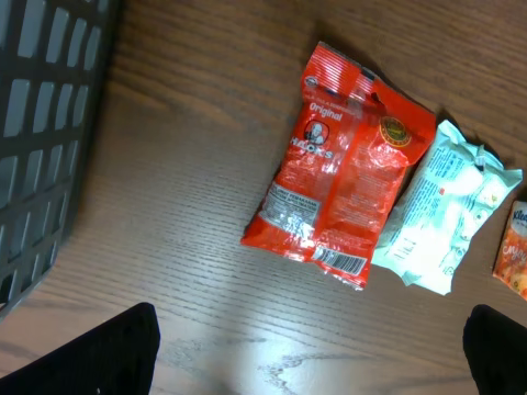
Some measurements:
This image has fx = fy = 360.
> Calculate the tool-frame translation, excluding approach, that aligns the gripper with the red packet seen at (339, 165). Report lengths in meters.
Right by 0.023 m and down by 0.023 m
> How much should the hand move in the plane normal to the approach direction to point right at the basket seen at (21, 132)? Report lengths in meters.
Left by 0.135 m and up by 0.027 m
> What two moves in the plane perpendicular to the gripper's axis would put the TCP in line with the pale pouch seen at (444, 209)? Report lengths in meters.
Right by 0.109 m and down by 0.062 m
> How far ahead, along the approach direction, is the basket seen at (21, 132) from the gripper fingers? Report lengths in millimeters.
Around 92 mm
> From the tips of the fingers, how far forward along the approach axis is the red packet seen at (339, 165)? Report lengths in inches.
Around 7.0 in
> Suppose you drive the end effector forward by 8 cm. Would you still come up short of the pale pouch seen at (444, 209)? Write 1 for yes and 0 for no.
1
